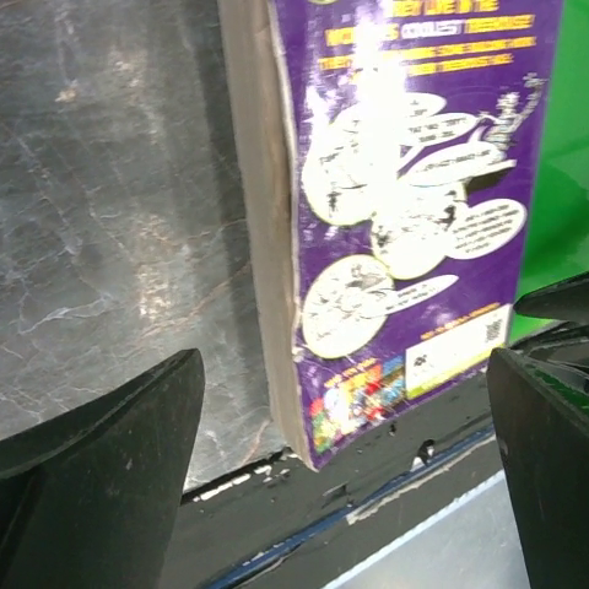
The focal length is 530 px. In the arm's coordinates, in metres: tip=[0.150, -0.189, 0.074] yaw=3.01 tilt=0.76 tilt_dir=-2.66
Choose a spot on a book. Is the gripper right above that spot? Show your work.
Book: at (388, 91)
Where the gripper would land: (233, 279)
Error right in the picture ≈ 0.048 m
Error up in the picture ≈ 0.065 m
Picture right, in the arm's axes = (cos(yaw), sin(yaw)) = (cos(3.01), sin(3.01)) = (-0.991, 0.131)
Picture up, in the arm's axes = (-sin(yaw), cos(yaw)) = (-0.131, -0.991)
Move = error right * picture right + error up * picture up = 0.048 * (-0.991, 0.131) + 0.065 * (-0.131, -0.991) = (-0.056, -0.058) m
Target = tip + move = (0.150, -0.189) + (-0.056, -0.058) = (0.094, -0.247) m
Length of the move = sqrt((-0.056)^2 + (-0.058)^2) = 0.081 m
Lined up (within 0.02 m)? 0.081 >= 0.02, so no
